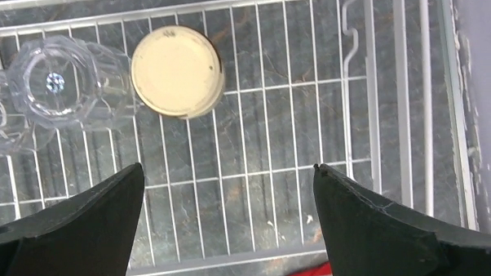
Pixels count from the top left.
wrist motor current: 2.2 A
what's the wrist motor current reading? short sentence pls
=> The wrist motor current is 2.2 A.
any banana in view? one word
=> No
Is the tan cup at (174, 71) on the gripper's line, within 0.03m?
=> Nope.
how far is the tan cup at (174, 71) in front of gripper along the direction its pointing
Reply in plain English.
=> Ignoring sideways offset, the tan cup at (174, 71) is ahead of the fingertips along the tool axis by 0.102m.
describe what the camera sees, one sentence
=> A white wire rack on a speckled grey surface holds clear glasses and a round cream item, with two dark gripper fingers at the bottom corners and a bit of something red at the bottom edge.
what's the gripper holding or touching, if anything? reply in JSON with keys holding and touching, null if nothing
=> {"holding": null, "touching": null}
